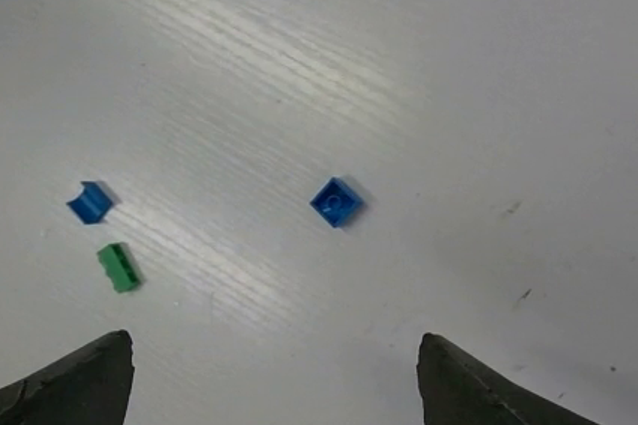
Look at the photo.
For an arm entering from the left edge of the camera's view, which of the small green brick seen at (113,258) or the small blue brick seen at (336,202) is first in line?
The small green brick.
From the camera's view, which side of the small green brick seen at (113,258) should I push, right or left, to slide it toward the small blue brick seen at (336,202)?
Left.
